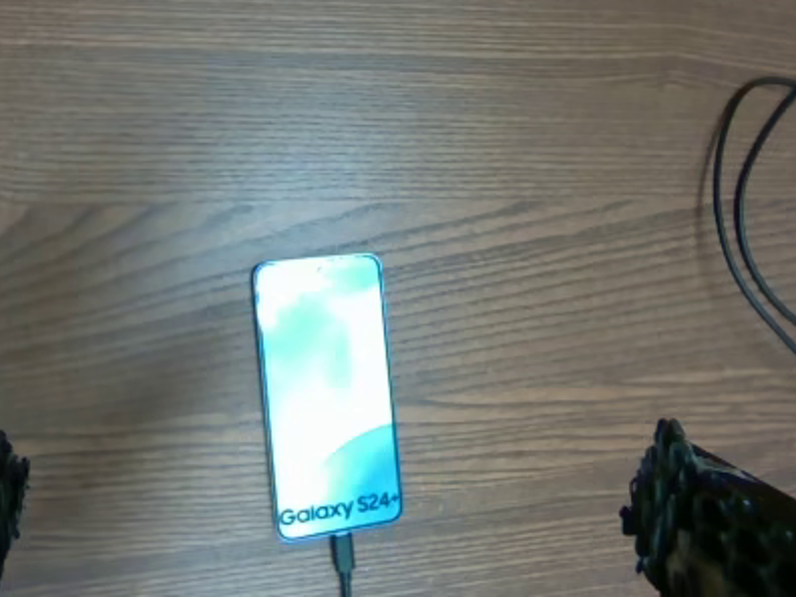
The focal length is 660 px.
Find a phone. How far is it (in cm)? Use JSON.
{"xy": [320, 294], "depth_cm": 37.9}
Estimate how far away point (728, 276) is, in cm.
45.8
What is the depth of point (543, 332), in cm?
42.1
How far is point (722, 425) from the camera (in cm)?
45.0
